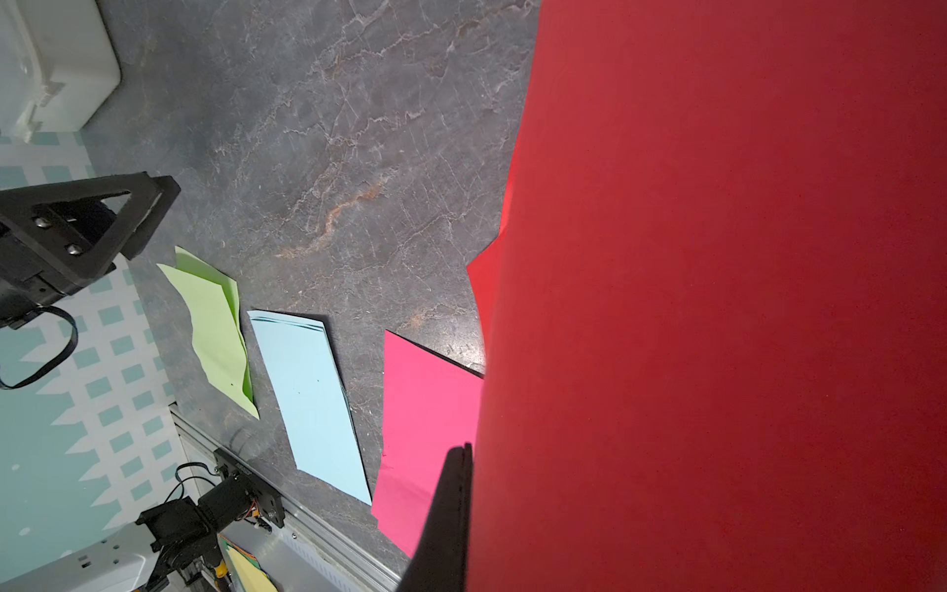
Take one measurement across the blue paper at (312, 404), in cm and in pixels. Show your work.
True span ~ 22.0 cm
Edges: (284, 314), (340, 490)
Apparent span = sqrt((340 - 284)**2 + (490 - 314)**2) = 185 px
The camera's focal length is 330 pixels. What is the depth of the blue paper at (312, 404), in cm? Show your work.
Distance from the camera = focal length * true span / apparent span = 330 * 22.0 / 185 = 39.2 cm
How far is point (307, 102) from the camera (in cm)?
31.4
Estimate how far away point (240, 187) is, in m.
0.40
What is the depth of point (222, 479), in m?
0.62
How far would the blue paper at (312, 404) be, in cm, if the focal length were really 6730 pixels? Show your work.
Distance from the camera = focal length * true span / apparent span = 6730 * 22.0 / 185 = 800.3 cm
